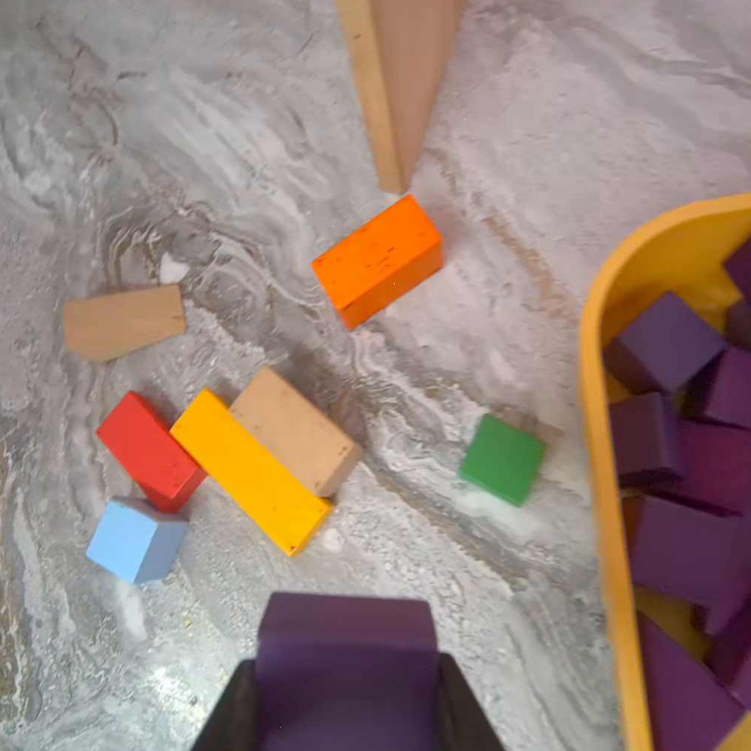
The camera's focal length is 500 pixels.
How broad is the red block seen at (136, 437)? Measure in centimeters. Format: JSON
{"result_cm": 3.0}

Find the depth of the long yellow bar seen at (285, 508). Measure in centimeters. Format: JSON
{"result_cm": 24.3}

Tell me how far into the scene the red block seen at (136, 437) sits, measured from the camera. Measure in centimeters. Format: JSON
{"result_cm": 26.9}

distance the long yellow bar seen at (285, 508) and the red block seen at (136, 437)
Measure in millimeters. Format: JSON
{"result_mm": 92}

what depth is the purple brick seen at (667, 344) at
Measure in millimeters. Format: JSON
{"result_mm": 201}

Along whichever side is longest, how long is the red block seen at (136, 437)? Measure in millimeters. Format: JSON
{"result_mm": 63}

